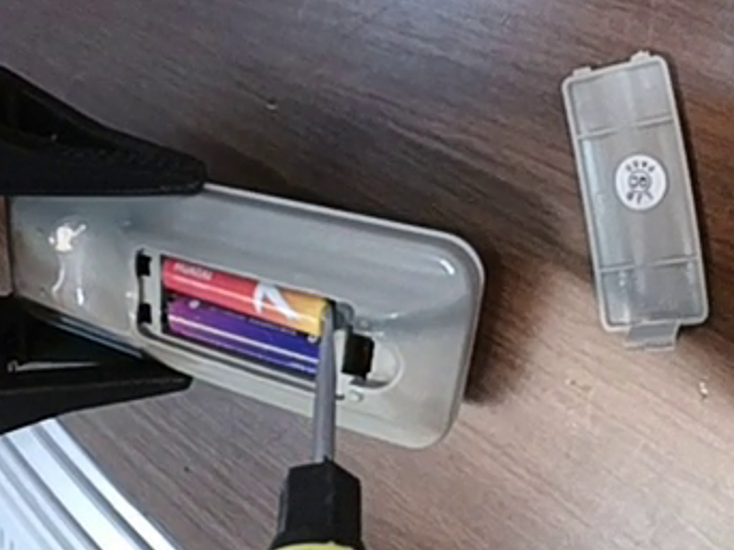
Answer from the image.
Prompt: The red-orange battery at [234, 294] — depth? Give it in inches. Return JSON.
Response: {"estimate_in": 6.3}

Prompt: Compute the norm of the vector from the surface at [356, 313] to the red-orange battery at [234, 294]. Give it in inches. Return JSON.
Response: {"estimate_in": 1.1}

Prompt: From the camera, how far is the surface at [75, 480]? Give it in inches. Return JSON.
Response: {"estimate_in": 11.5}

